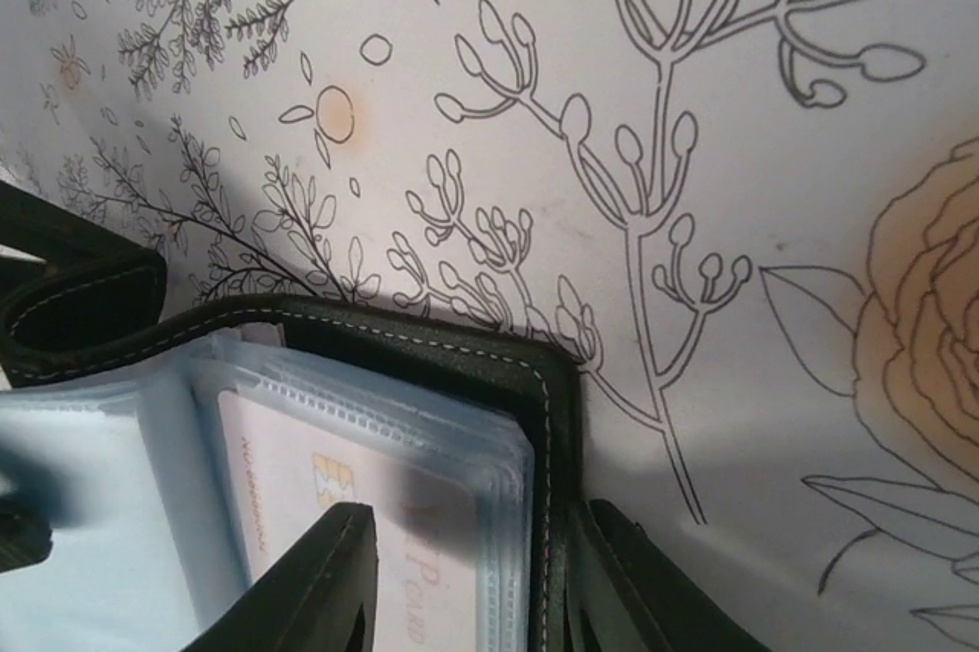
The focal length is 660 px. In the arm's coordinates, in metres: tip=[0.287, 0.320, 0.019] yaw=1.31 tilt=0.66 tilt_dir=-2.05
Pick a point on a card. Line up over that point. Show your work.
Card: at (304, 471)
Spot straight below the gripper: (480, 535)
Gap right in the picture ≈ -0.035 m
Gap up in the picture ≈ 0.000 m
Picture right, in the arm's axes = (cos(yaw), sin(yaw)) = (cos(1.31), sin(1.31)) = (0.258, 0.966)
Picture up, in the arm's axes = (-sin(yaw), cos(yaw)) = (-0.966, 0.258)
Move = gap right · picture right + gap up · picture up = -0.035 · (0.258, 0.966) + 0.000 · (-0.966, 0.258) = (-0.009, -0.034) m
Goal = tip + move = (0.287, 0.320) + (-0.009, -0.034) = (0.278, 0.286) m
Length of the move = √((-0.009)² + (-0.034)²) = 0.035 m
Lined up before the move (within 0.02 m)? 0.035 ≥ 0.02, so no
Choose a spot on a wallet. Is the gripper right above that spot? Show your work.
Wallet: at (66, 310)
Spot straight below the gripper: (480, 535)
Gap right in the picture ≈ -0.093 m
Gap up in the picture ≈ 0.021 m
Picture right, in the arm's axes = (cos(yaw), sin(yaw)) = (cos(1.31), sin(1.31)) = (0.258, 0.966)
Picture up, in the arm's axes = (-sin(yaw), cos(yaw)) = (-0.966, 0.258)
Move = gap right · picture right + gap up · picture up = -0.093 · (0.258, 0.966) + 0.021 · (-0.966, 0.258) = (-0.044, -0.084) m
Goal = tip + move = (0.287, 0.320) + (-0.044, -0.084) = (0.243, 0.236) m
Length of the move = √((-0.044)² + (-0.084)²) = 0.095 m
Lined up (within 0.02 m)? 0.095 ≥ 0.02, so no
